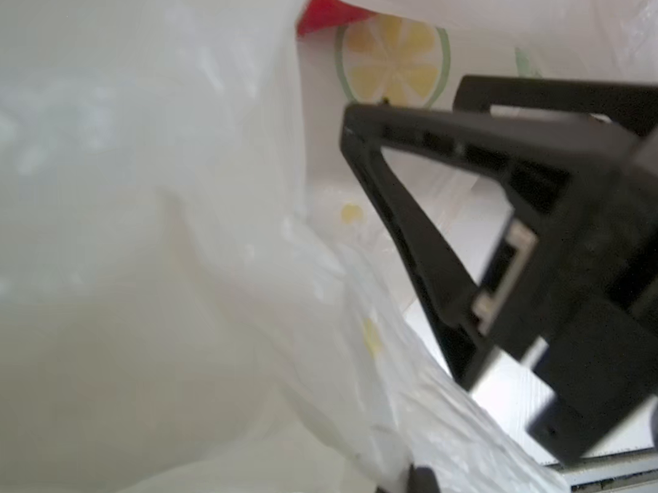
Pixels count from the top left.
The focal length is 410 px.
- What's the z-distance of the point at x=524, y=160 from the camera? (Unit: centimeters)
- 10 centimeters or so.
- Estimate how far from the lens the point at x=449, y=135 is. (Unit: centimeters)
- I'd estimate 11 centimeters.
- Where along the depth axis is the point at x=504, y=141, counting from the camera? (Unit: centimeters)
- The point at x=504, y=141 sits about 10 centimeters away.
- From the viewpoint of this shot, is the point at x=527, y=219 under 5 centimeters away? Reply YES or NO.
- NO
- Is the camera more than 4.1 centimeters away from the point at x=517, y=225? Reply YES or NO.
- YES
